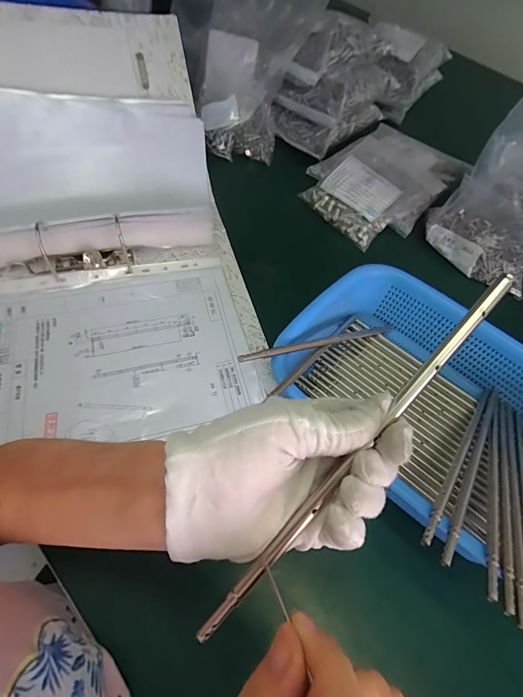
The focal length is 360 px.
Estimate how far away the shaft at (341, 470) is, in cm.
17.5
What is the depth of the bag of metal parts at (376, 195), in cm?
56.4
